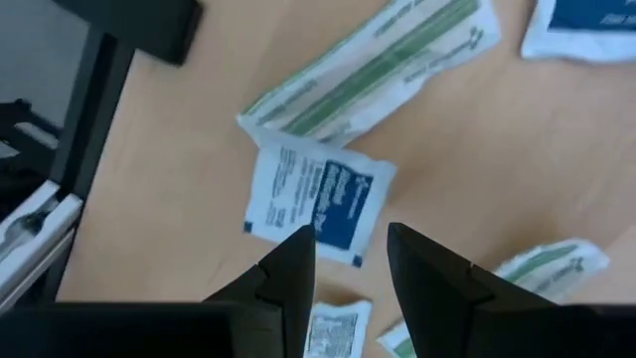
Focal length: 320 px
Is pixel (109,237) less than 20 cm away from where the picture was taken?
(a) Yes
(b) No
a
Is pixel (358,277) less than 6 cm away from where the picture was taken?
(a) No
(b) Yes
a
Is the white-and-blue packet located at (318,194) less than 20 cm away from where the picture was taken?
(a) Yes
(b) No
a
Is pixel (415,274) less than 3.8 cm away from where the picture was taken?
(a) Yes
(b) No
b
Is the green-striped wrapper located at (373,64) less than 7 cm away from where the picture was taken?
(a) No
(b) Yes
a
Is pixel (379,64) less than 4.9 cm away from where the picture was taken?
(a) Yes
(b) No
b
